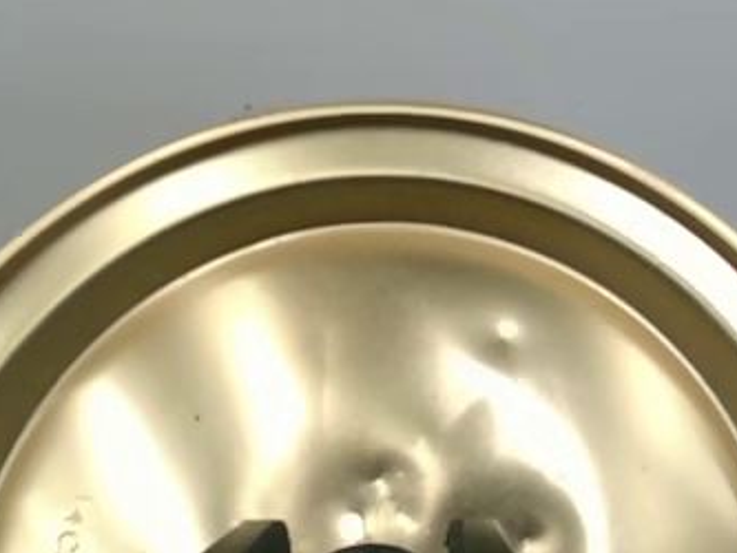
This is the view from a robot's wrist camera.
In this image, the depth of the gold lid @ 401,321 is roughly 15.3 cm.
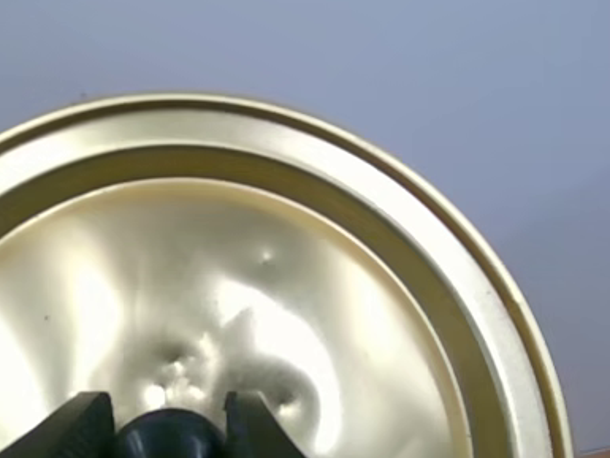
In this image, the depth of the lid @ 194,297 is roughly 14.8 cm.
